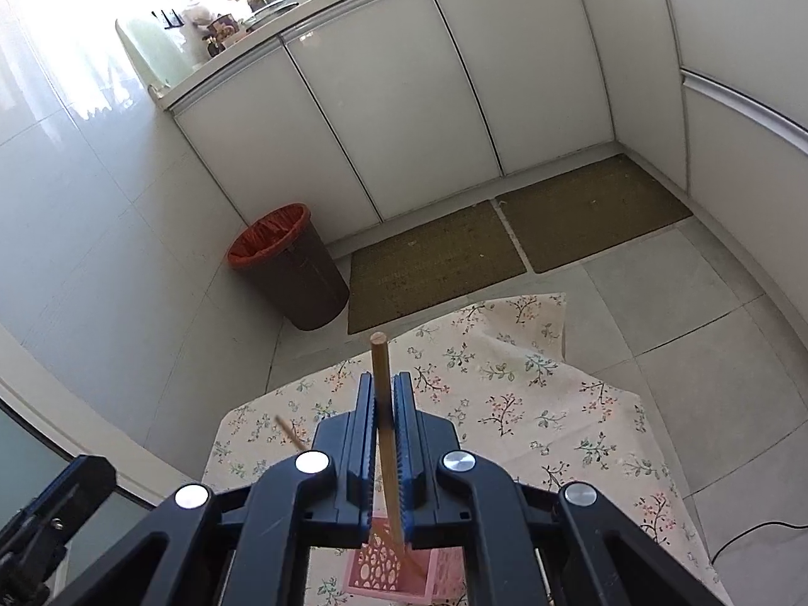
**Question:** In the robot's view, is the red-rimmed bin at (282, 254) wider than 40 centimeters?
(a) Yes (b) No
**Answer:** (b)

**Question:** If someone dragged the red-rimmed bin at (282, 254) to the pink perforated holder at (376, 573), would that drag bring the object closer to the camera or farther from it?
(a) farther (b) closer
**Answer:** (b)

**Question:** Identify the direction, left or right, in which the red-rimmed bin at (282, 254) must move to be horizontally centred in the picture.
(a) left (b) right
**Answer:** (b)

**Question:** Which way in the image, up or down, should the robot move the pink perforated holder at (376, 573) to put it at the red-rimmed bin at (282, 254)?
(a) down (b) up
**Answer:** (b)

